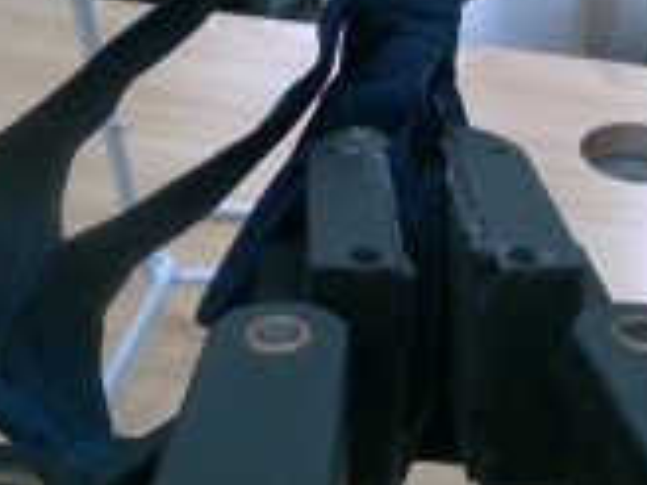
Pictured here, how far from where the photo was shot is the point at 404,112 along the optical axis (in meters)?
0.120

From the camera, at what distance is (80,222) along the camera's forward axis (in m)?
0.367

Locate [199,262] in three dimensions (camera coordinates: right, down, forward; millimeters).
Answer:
(-49, 7, 341)

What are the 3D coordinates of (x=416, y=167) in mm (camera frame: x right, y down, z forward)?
(12, -10, 111)

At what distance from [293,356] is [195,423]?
1.1cm

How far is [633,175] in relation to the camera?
37.2 centimetres

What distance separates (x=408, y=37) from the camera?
0.421 ft

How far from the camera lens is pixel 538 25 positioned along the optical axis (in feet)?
6.252

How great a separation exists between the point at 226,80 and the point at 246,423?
41.1 cm

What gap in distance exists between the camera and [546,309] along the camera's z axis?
0.077 meters

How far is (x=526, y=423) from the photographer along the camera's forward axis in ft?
0.267

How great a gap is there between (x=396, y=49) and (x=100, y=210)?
0.268 metres

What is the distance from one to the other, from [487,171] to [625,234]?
268 mm

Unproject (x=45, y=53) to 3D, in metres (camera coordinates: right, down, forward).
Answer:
(-0.163, -0.112, 0.499)

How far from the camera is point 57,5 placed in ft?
1.818

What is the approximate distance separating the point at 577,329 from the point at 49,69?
1.508 feet

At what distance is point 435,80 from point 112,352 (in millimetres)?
216

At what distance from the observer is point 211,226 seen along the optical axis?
35.6 centimetres
